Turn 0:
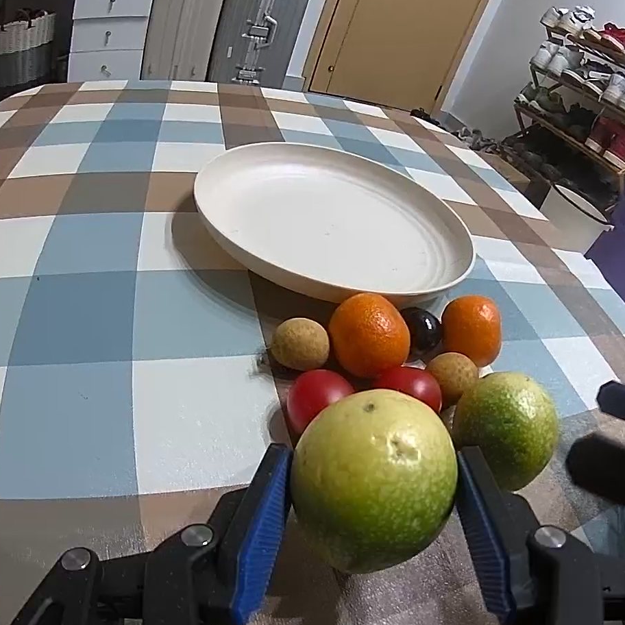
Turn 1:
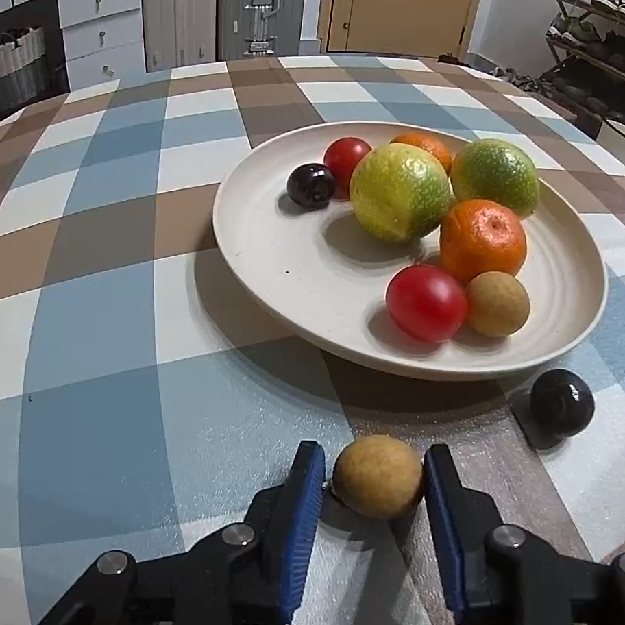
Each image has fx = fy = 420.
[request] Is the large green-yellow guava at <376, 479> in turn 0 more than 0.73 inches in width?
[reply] yep
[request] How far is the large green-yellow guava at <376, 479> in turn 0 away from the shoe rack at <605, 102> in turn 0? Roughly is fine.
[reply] 73 inches
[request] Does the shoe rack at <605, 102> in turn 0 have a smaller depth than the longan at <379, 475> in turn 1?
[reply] nope
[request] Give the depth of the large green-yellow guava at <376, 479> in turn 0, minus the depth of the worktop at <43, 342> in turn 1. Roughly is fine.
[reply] -3 inches
